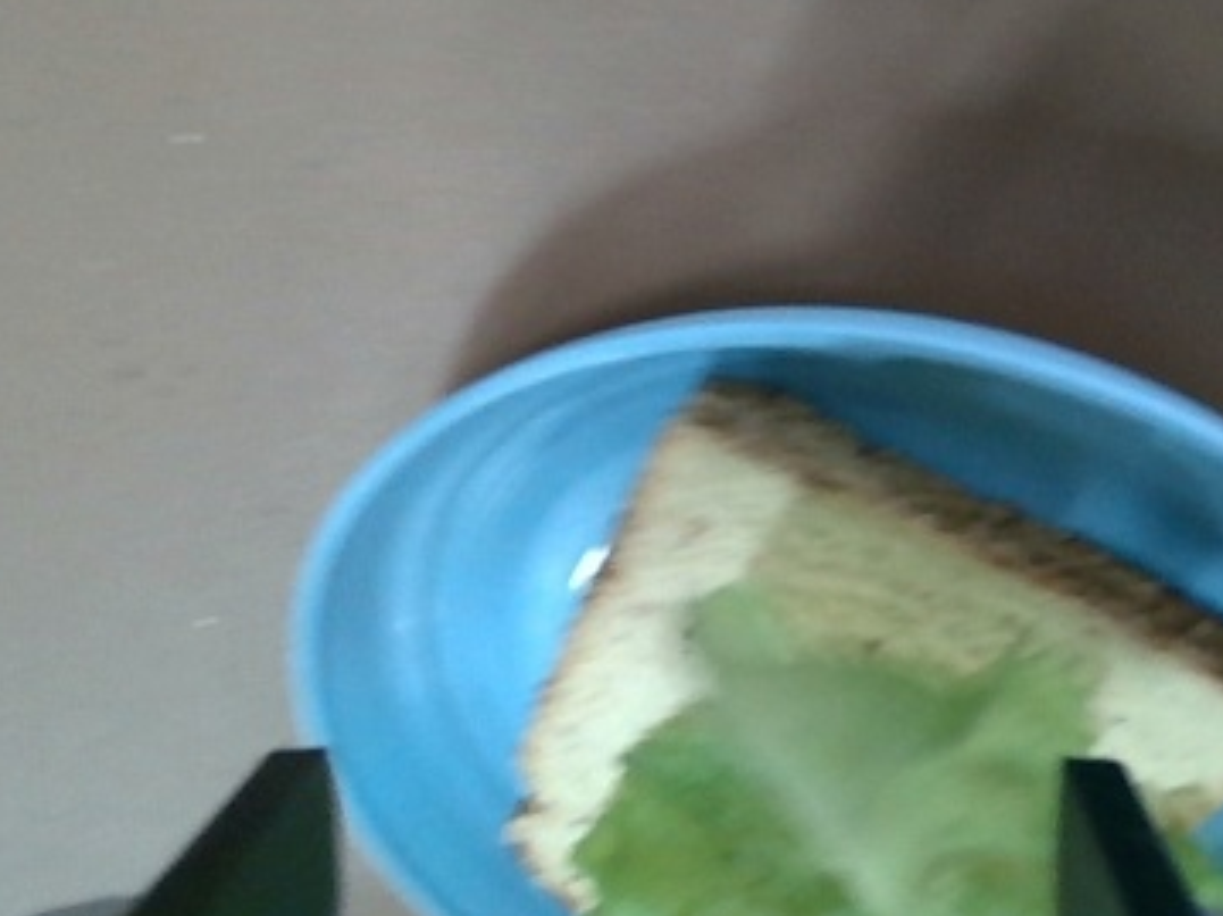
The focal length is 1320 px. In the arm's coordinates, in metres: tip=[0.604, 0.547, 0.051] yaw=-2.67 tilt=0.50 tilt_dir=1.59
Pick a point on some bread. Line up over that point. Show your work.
Bread: pixel (897, 563)
Where the gripper would land: (774, 598)
Offset right in the image ~ 0.017 m
Offset up in the image ~ 0.007 m
Image right, in the arm's axes = (cos(yaw), sin(yaw)) = (cos(-2.67), sin(-2.67)) = (-0.891, -0.454)
Image up, in the arm's axes = (-sin(yaw), cos(yaw)) = (0.454, -0.891)
Move = offset right * image right + offset up * image up = 0.017 * (-0.891, -0.454) + 0.007 * (0.454, -0.891) = (-0.012, -0.014) m
Target = tip + move = (0.604, 0.547) + (-0.012, -0.014) = (0.592, 0.533) m
Length of the move = sqrt((-0.012)**2 + (-0.014)**2) = 0.018 m
Lined up before the move (within 0.02 m)? 0.018 < 0.02, so yes
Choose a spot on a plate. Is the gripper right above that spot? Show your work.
Plate: pixel (458, 549)
Where the gripper would land: (774, 598)
Offset right in the image ~ -0.056 m
Offset up in the image ~ -0.012 m, after correcting for the viewing angle (in raw pixels, the point is above the landing spot)
Image right, in the arm's axes = (cos(yaw), sin(yaw)) = (cos(-2.67), sin(-2.67)) = (-0.891, -0.454)
Image up, in the arm's axes = (-sin(yaw), cos(yaw)) = (0.454, -0.891)
Move = offset right * image right + offset up * image up = -0.056 * (-0.891, -0.454) + (-0.012) * (0.454, -0.891) = (0.044, 0.036) m
Target = tip + move = (0.604, 0.547) + (0.044, 0.036) = (0.648, 0.583) m
Length of the move = sqrt(0.044**2 + 0.036**2) = 0.057 m
Lined up (within 0.02 m)? 0.057 >= 0.02, so no
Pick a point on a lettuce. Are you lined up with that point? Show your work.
Lettuce: pixel (822, 853)
Where the gripper would land: (774, 598)
Offset right in the image ~ 0.010 m
Offset up in the image ~ -0.039 m
Image right, in the arm's axes = (cos(yaw), sin(yaw)) = (cos(-2.67), sin(-2.67)) = (-0.891, -0.454)
Image up, in the arm's axes = (-sin(yaw), cos(yaw)) = (0.454, -0.891)
Move = offset right * image right + offset up * image up = 0.010 * (-0.891, -0.454) + (-0.039) * (0.454, -0.891) = (-0.027, 0.030) m
Target = tip + move = (0.604, 0.547) + (-0.027, 0.030) = (0.577, 0.577) m
Length of the move = sqrt((-0.027)**2 + 0.030**2) = 0.040 m
Lined up (within 0.02 m)? 0.040 >= 0.02, so no
